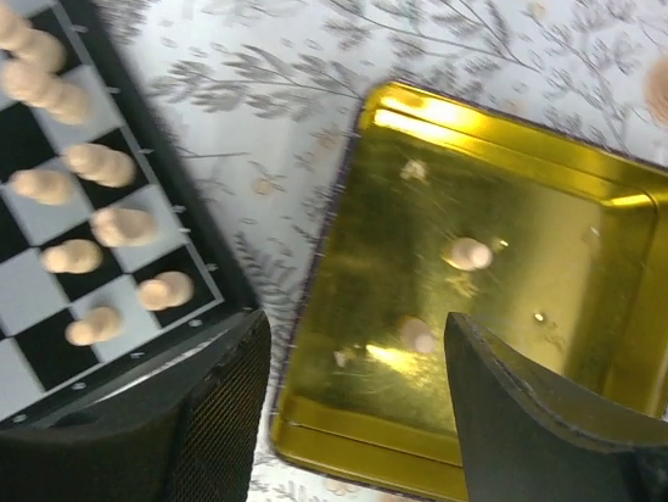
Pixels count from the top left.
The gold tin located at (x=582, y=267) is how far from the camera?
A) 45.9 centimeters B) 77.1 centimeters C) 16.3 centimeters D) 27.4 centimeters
D)
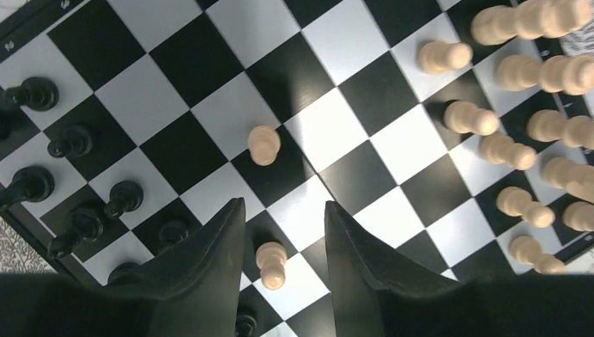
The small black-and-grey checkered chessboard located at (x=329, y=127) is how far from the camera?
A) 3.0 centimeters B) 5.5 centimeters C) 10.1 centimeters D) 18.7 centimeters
D)
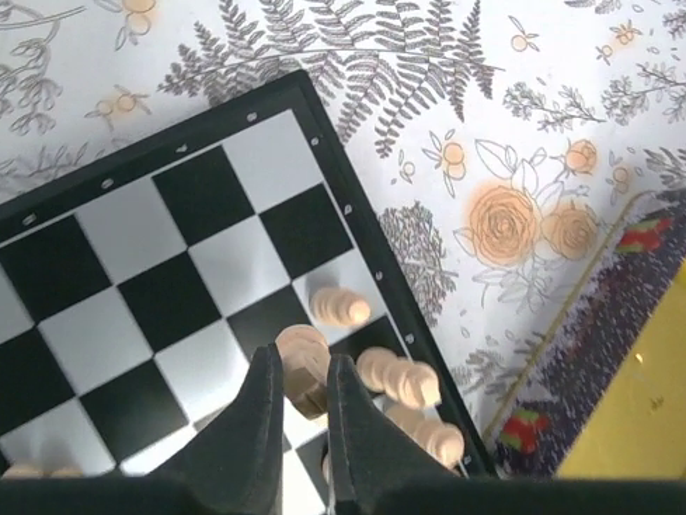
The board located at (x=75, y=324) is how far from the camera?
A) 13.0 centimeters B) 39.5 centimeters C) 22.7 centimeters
C)
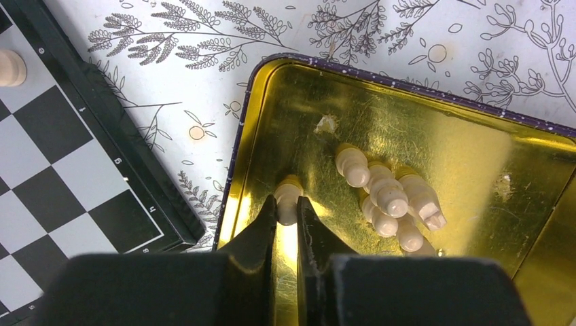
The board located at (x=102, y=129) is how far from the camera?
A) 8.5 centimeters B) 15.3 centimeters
B)
